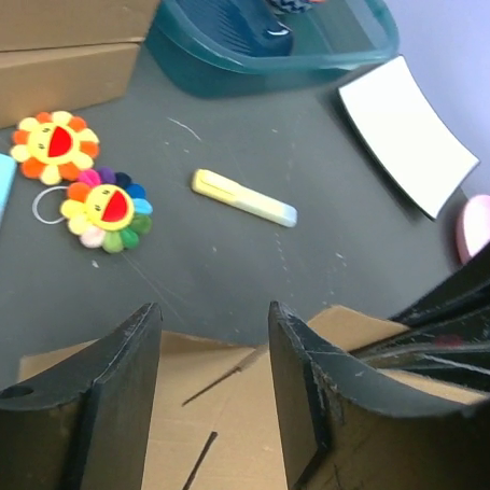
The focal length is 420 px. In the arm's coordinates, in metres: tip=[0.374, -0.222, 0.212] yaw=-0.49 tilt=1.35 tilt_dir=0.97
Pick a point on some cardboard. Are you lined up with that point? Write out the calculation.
Cardboard: pixel (239, 481)
Where the gripper would land, going straight down: (95, 389)
Gap right in the image ≈ 0.092 m
Gap up in the image ≈ -0.058 m
Image right, in the arm's axes = (cos(yaw), sin(yaw)) = (cos(-0.49), sin(-0.49)) = (0.882, -0.471)
Image up, in the arm's axes = (-sin(yaw), cos(yaw)) = (0.471, 0.882)
Move = gap right × image right + gap up × image up = 0.092 × (0.882, -0.471) + (-0.058) × (0.471, 0.882) = (0.054, -0.094) m
Goal = tip + move = (0.374, -0.222) + (0.054, -0.094) = (0.428, -0.316) m
Length of the move = √(0.054² + (-0.094)²) = 0.108 m
Lined up (within 0.02 m)? 0.108 ≥ 0.02, so no
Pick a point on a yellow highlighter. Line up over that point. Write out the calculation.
Yellow highlighter: pixel (210, 183)
Where the gripper would land, going straight down: (95, 389)
Gap right in the image ≈ 0.079 m
Gap up in the image ≈ 0.192 m
Image right, in the arm's axes = (cos(yaw), sin(yaw)) = (cos(-0.49), sin(-0.49)) = (0.882, -0.471)
Image up, in the arm's axes = (-sin(yaw), cos(yaw)) = (0.471, 0.882)
Move = gap right × image right + gap up × image up = 0.079 × (0.882, -0.471) + 0.192 × (0.471, 0.882) = (0.160, 0.132) m
Goal = tip + move = (0.374, -0.222) + (0.160, 0.132) = (0.534, -0.090) m
Length of the move = √(0.160² + 0.132²) = 0.207 m
Lined up before the move (within 0.02 m)? 0.207 ≥ 0.02, so no
